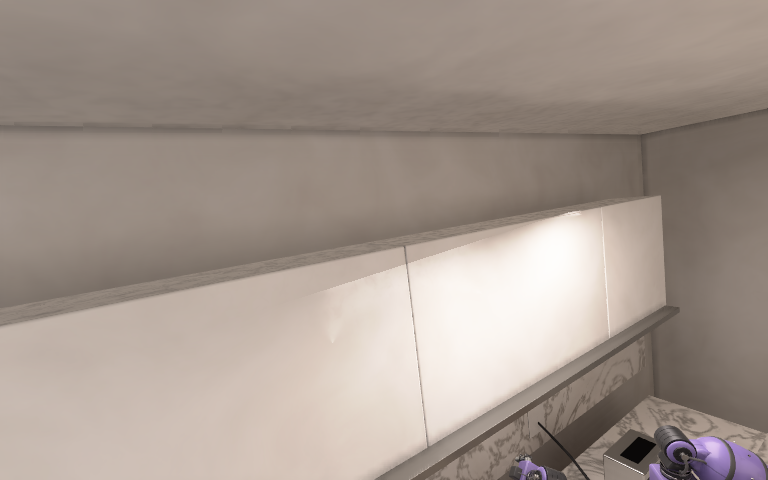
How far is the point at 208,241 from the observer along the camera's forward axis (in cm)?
121.5

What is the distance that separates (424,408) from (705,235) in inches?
111.07

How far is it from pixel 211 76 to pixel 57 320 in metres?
0.58

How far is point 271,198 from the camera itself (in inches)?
52.25

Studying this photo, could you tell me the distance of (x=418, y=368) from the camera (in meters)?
1.13

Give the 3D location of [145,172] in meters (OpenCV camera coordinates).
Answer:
(-0.746, -0.211, 1.116)

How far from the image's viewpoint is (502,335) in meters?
1.34

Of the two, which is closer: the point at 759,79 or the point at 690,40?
the point at 690,40

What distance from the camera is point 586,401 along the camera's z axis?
2.26m

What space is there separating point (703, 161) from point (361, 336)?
303.5 cm

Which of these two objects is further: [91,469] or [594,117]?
[594,117]

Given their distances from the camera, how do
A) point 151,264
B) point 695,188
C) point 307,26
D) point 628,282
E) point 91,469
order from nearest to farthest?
point 307,26, point 91,469, point 151,264, point 628,282, point 695,188

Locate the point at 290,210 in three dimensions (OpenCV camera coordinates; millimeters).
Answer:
(-358, -113, 1366)

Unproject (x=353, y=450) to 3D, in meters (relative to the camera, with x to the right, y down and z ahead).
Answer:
(-0.086, 0.593, 1.005)

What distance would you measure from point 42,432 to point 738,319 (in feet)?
12.35

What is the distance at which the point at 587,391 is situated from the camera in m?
2.26

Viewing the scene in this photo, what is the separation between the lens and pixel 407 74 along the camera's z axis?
3.059ft

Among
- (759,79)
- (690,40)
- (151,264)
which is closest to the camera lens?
(690,40)

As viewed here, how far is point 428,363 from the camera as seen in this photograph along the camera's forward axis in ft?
3.77

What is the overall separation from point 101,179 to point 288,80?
2.183ft

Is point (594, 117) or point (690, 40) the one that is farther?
point (594, 117)

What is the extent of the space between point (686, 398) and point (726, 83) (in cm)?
267.6

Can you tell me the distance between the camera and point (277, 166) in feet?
4.39
